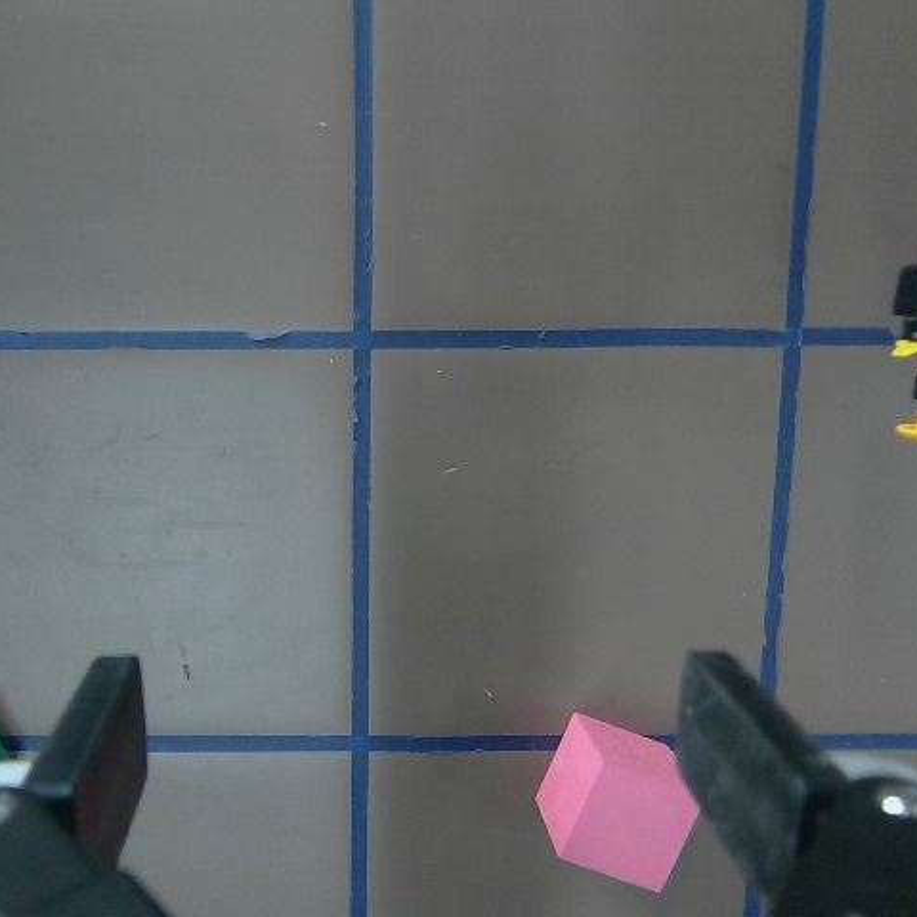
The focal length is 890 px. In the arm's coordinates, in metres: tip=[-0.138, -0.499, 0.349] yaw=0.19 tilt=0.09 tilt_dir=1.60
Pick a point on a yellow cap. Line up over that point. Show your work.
Yellow cap: at (906, 348)
Where the gripper would land: (372, 454)
Offset right in the picture ≈ 0.209 m
Offset up in the picture ≈ 0.055 m
Picture right, in the arm's axes = (cos(yaw), sin(yaw)) = (cos(0.19), sin(0.19)) = (0.982, 0.189)
Picture up, in the arm's axes = (-sin(yaw), cos(yaw)) = (-0.189, 0.982)
Move = offset right × picture right + offset up × picture up = 0.209 × (0.982, 0.189) + 0.055 × (-0.189, 0.982) = (0.195, 0.094) m
Goal = tip + move = (-0.138, -0.499) + (0.195, 0.094) = (0.057, -0.405) m
Length of the move = √(0.195² + 0.094²) = 0.216 m
Already lined up (within 0.02 m)? 0.216 ≥ 0.02, so no
